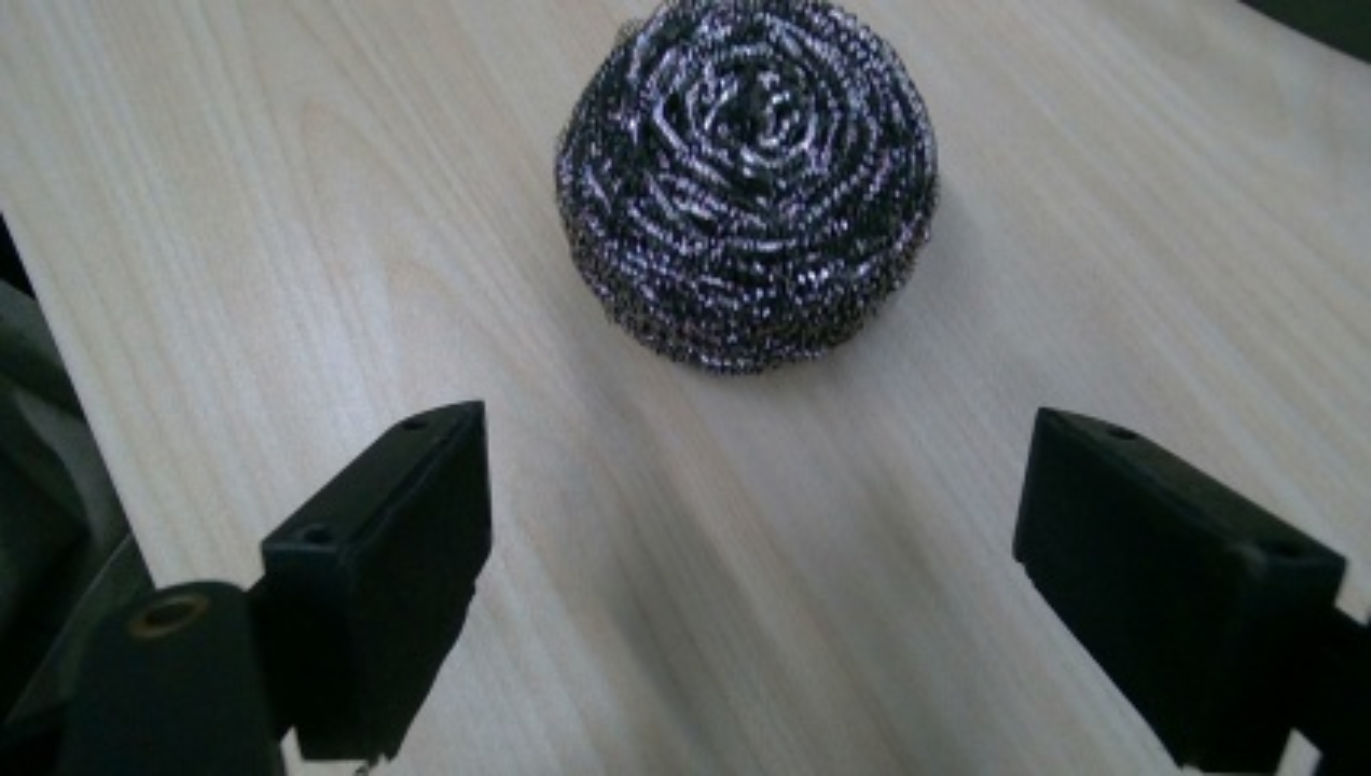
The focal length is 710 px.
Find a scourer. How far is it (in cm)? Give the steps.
Position in the image: (745, 179)
Opposite edges: (557, 187), (936, 187)
Span in pixels = 936 - 557 = 379 px
True span ≈ 5.8 cm
Depth = focal length × true span / span in pixels = 710 × 5.8 / 379 = 10.9 cm
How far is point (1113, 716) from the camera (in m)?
0.120
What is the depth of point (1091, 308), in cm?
13.4
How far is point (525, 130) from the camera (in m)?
0.149
